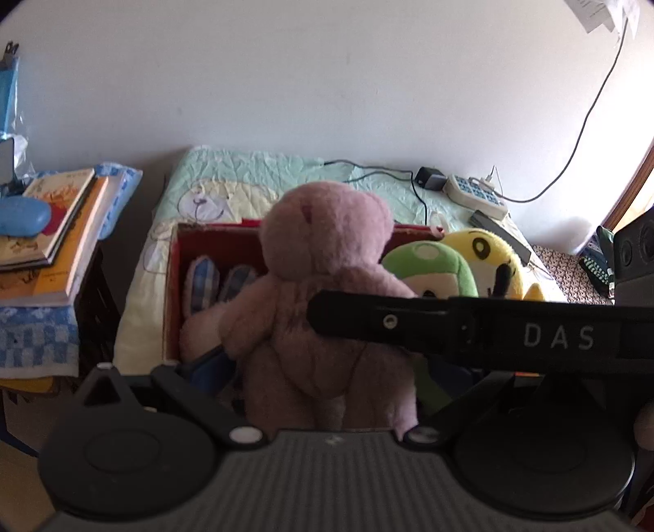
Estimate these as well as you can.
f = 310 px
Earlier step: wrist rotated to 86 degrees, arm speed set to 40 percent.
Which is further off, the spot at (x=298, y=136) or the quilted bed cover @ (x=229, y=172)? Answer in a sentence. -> Comparing the quilted bed cover @ (x=229, y=172) and the spot at (x=298, y=136), the more distant object is the spot at (x=298, y=136).
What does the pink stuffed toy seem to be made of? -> Soft, plush fabric
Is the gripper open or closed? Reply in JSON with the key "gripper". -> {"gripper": "open"}
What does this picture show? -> A black gripper is in front of a pink stuffed toy and other soft toys in a red box, with books off to the left and a white wall behind.
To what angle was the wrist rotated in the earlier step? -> The wrist was rotated to 86 degrees.
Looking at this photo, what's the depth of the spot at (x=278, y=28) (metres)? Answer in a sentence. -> In this image, the depth of the spot at (x=278, y=28) is roughly 0.392 m.
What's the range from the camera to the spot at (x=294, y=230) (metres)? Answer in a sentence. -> From the viewpoint of this photo, the spot at (x=294, y=230) is 0.114 m away.
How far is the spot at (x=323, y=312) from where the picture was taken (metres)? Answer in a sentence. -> In camera coordinates, the spot at (x=323, y=312) has a depth of 0.103 m.
